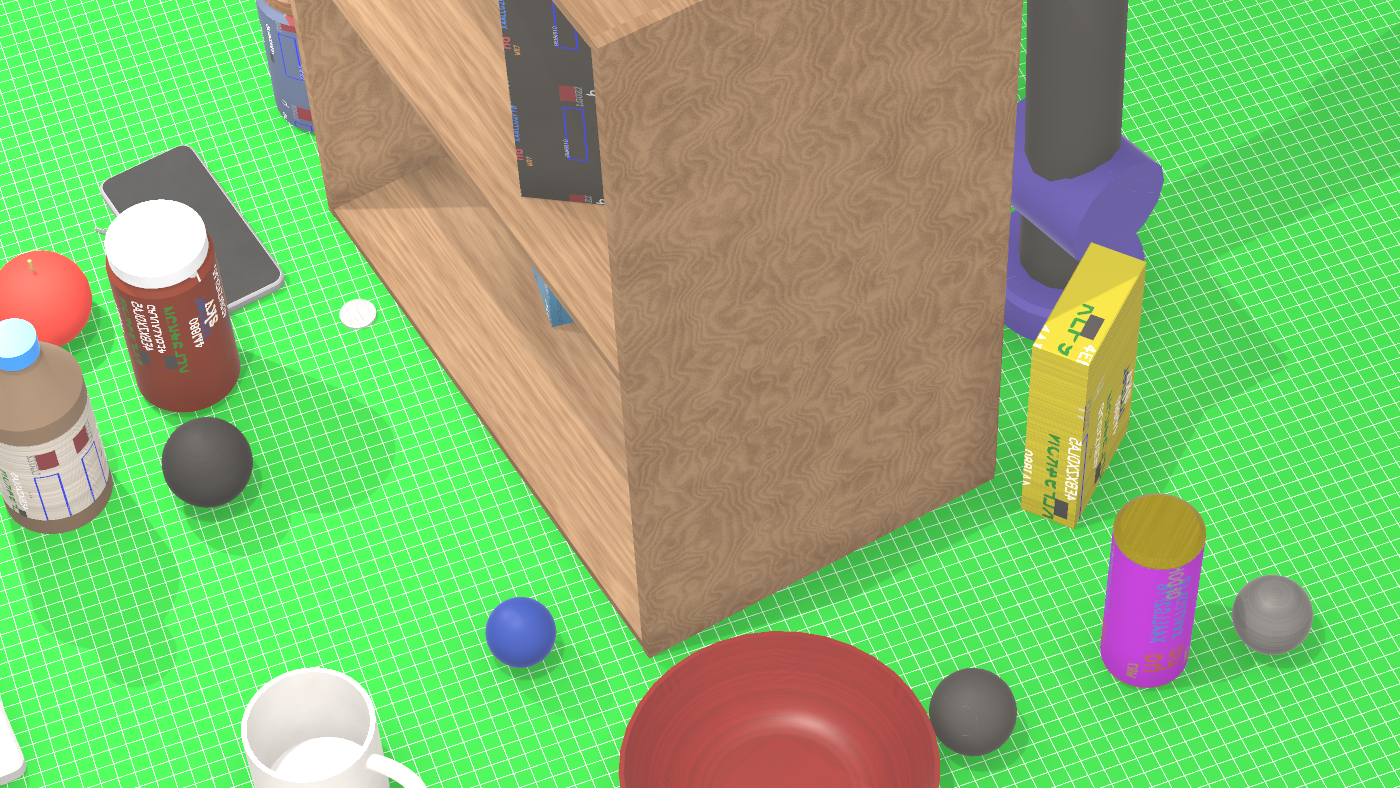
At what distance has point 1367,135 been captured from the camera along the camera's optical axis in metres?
2.308

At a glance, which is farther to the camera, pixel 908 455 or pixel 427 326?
pixel 427 326

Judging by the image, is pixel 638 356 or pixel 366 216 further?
pixel 366 216

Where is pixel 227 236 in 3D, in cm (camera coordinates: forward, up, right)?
(227.8, 10.5, -31.5)

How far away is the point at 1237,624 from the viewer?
204.1 centimetres

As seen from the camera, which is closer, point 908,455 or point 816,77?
point 816,77

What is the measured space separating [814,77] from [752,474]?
1.037ft

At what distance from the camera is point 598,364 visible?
2202 millimetres

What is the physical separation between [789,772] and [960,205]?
358mm

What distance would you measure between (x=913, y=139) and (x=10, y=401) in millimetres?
587

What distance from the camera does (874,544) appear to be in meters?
2.119

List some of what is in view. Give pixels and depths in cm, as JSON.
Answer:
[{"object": "coin", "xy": [357, 314], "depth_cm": 224.1}]

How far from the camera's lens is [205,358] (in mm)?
2159

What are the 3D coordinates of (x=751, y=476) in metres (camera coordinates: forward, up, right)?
(1.991, -0.048, 0.030)

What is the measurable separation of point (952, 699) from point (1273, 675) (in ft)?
0.675

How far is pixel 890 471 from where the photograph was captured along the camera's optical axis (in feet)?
6.798

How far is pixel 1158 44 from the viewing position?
2.365m

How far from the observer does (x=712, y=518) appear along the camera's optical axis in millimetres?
2000
